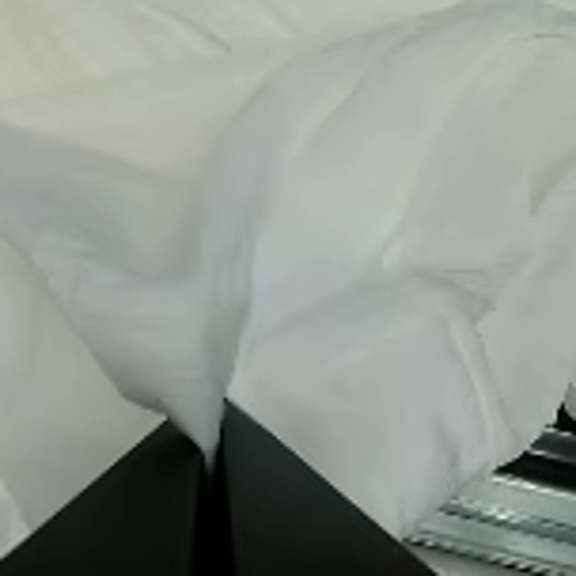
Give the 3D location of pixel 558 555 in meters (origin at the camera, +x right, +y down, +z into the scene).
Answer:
(0.109, 0.109, 0.361)

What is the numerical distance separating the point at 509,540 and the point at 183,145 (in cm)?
20.7

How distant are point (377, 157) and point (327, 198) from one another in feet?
0.07

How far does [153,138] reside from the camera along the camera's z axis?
11.76 inches

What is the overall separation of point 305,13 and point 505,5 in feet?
0.23

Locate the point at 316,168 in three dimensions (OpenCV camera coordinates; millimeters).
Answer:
(9, -38, 281)

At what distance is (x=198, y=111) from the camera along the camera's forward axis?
0.979 feet

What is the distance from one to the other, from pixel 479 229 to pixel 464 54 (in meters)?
0.06

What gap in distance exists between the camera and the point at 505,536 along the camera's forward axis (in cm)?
36.1

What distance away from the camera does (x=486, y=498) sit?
1.175 feet

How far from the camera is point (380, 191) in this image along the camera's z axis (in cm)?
28.2

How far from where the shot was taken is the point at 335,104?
0.943 ft

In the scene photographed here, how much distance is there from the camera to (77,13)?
328 mm

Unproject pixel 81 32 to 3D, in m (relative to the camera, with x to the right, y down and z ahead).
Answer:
(-0.079, -0.098, 0.332)

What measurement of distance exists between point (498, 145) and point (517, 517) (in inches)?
6.22

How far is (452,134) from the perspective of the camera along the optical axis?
28.7 centimetres

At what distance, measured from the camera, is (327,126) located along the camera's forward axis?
28.5cm

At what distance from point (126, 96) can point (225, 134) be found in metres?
0.05
